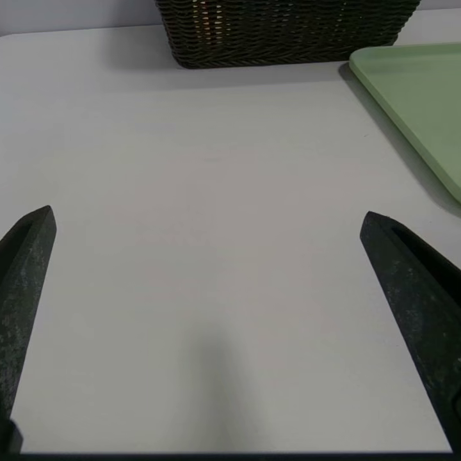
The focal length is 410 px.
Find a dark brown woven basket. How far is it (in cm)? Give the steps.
Pixel: (225, 32)
Edge pixels: (168, 34), (397, 34)
Size in pixels = 397 - 168 = 229 px
Real size ≈ 23.6 cm
Depth = focal length · real size / size in pixels = 410 · 23.6 / 229 = 42.3 cm
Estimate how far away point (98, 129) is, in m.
0.364
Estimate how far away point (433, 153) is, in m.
0.286
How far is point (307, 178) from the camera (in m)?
0.294
